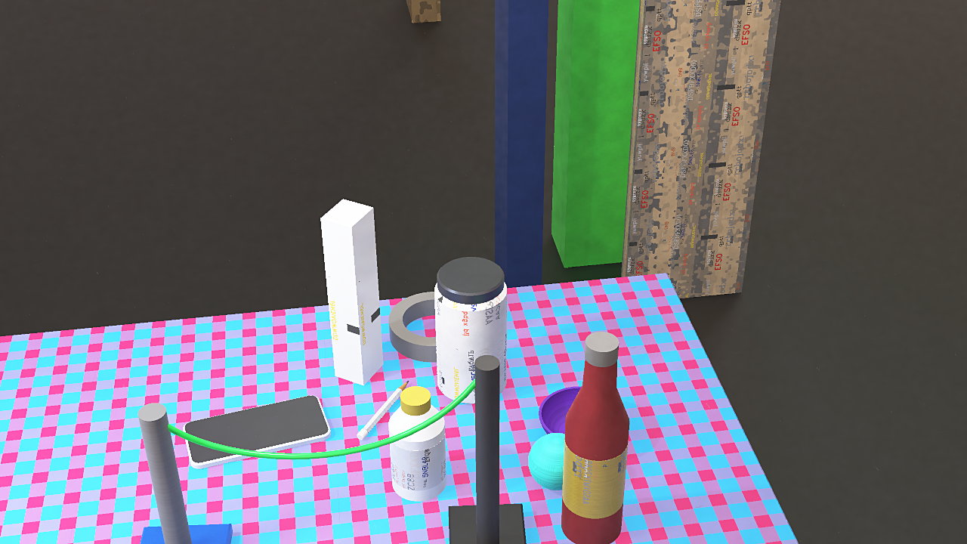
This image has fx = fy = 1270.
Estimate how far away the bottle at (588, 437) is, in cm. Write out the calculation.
Physical span ≈ 5.9 cm
Edges: (564, 436), (628, 439)
Span in the image = √((628 − 564)² + (439 − 436)²) = 64 px
Distance = focal length × physical span ÷ span in the image = 1270 × 5.9 ÷ 64 = 117.1 cm
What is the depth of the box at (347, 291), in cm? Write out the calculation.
Physical span ≈ 5.5 cm
Edges: (328, 293), (378, 290)
Span in the image = √((378 − 328)² + (293 − 290)²) = 50 px
Distance = focal length × physical span ÷ span in the image = 1270 × 5.5 ÷ 50 = 139.7 cm
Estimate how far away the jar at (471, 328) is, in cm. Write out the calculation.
Physical span ≈ 7.6 cm
Edges: (436, 328), (506, 328)
Span in the image = 506 − 436 = 70 px
Distance = focal length × physical span ÷ span in the image = 1270 × 7.6 ÷ 70 = 137.9 cm
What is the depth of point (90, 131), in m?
3.73
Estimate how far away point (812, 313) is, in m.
2.97
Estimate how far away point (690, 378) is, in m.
1.46
